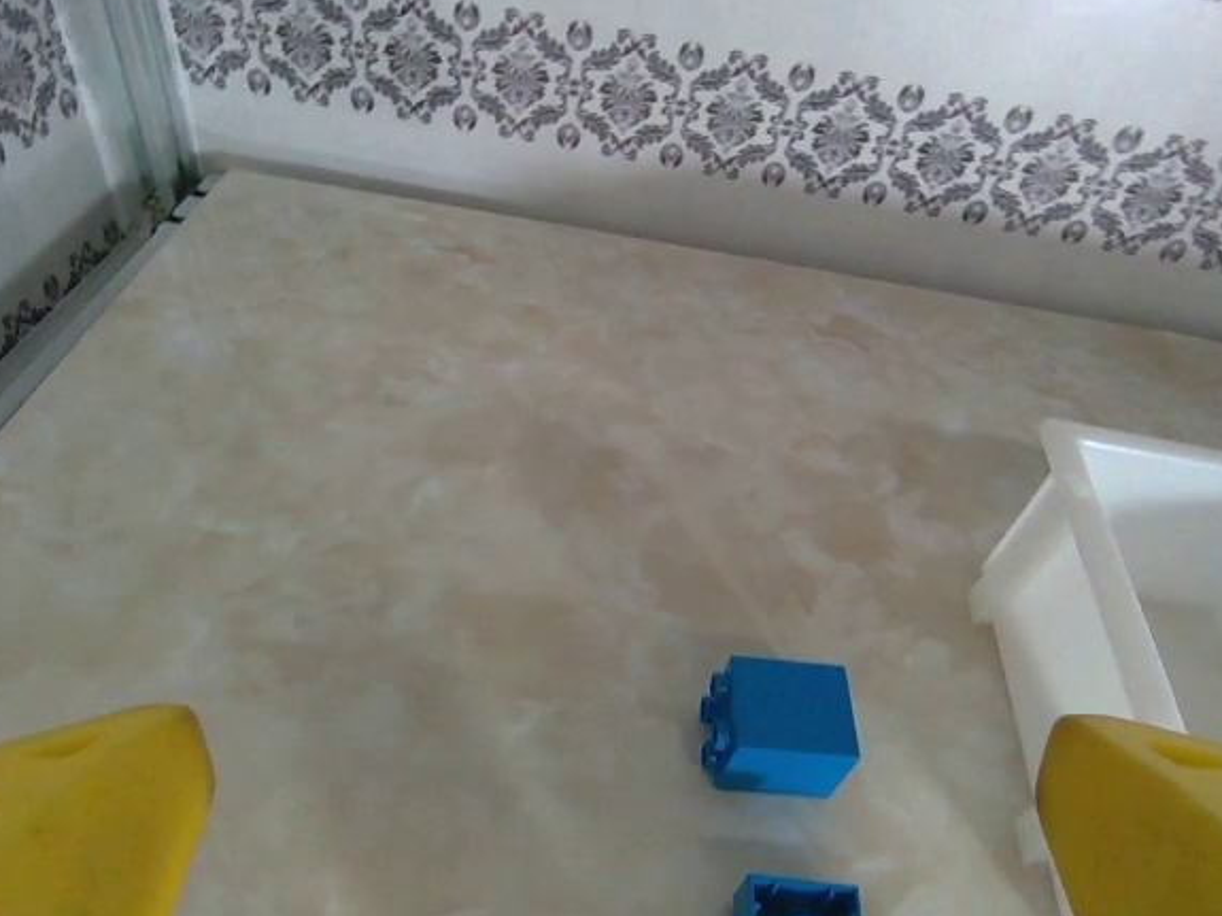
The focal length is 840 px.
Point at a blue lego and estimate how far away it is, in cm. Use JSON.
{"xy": [781, 717], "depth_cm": 25.6}
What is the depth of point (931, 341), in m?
0.460
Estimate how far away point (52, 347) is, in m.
0.390
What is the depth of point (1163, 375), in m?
0.467
